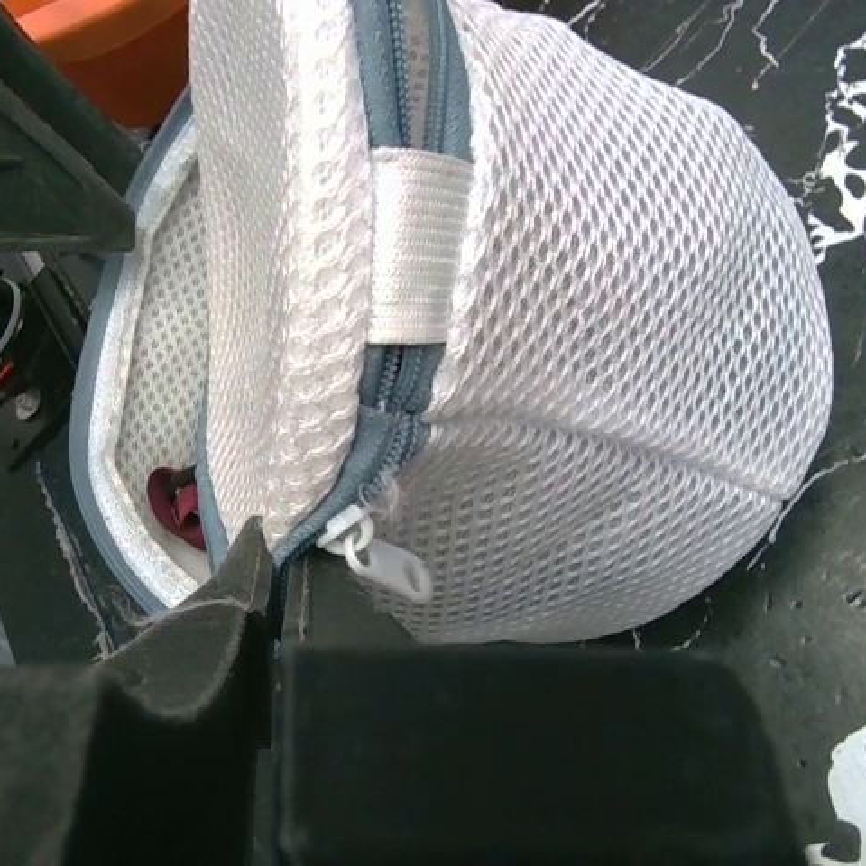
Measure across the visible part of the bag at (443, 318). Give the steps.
Real size ≈ 19.1 cm
Edge pixels: (104, 280), (830, 363)
Size in pixels = √((830 − 104)² + (363 − 280)²) = 731 px
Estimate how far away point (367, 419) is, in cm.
10.9
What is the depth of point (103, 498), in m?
0.21
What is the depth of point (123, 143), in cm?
26.7
